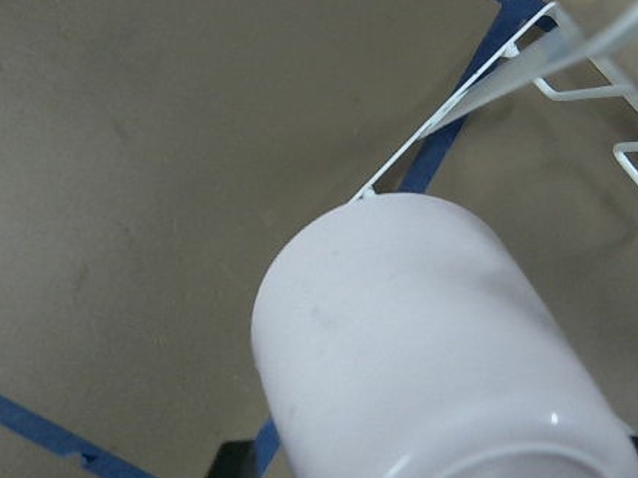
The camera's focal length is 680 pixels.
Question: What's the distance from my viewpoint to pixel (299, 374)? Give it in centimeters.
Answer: 14.6

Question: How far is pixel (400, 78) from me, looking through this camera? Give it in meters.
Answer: 0.259

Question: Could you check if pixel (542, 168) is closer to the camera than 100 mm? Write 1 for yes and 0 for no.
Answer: 0

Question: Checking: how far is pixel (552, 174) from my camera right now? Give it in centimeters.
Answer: 26.0

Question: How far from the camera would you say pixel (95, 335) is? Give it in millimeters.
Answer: 266

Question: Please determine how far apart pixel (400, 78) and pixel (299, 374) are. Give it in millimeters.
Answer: 149

